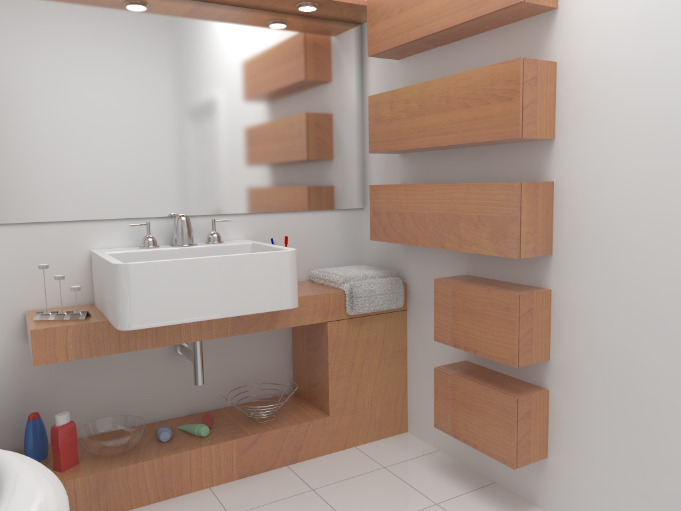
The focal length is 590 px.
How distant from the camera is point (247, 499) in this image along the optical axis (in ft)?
7.23

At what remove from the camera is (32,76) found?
7.11ft

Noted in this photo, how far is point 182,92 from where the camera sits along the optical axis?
2.45 meters

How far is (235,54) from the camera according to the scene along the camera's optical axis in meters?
2.55

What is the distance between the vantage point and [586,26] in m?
1.80

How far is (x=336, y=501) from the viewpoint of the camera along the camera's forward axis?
7.14 feet

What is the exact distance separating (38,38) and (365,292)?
159 centimetres

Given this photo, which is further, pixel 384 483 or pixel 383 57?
pixel 383 57

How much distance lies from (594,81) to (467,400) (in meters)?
1.16

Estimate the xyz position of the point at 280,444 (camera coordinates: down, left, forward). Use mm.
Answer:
(778, 246, 2435)

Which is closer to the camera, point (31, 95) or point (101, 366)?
point (31, 95)

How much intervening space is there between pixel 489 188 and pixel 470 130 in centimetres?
22

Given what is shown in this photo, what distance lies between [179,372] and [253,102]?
4.03ft

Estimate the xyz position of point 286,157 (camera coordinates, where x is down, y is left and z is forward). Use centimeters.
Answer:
(-45, 25, 271)

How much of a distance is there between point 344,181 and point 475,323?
1.10m

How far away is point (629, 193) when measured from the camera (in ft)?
5.63

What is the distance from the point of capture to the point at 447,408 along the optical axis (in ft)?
7.38

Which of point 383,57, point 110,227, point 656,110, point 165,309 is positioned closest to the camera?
point 656,110

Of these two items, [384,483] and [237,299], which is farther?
[384,483]

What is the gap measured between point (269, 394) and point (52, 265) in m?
1.05

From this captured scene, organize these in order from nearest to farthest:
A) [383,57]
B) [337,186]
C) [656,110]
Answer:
[656,110] → [383,57] → [337,186]

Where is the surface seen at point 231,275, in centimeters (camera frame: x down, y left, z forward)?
(7, 38, 206)

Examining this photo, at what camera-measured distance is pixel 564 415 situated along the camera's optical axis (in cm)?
198
